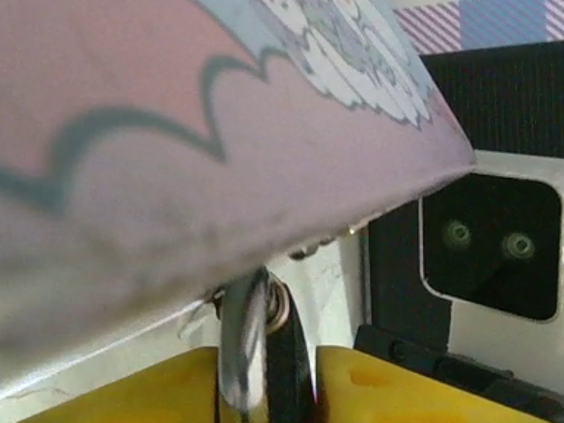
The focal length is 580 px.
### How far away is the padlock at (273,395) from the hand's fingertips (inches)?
Approximately 0.9 inches.

